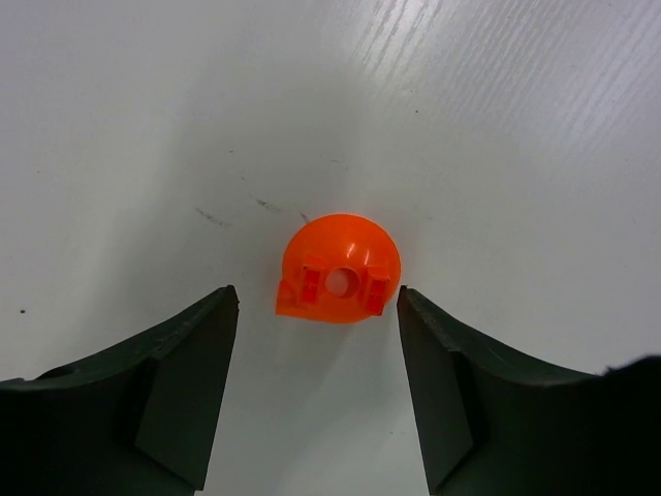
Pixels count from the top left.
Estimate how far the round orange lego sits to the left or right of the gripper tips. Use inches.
0.4 in to the right
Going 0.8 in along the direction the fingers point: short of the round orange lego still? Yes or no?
No
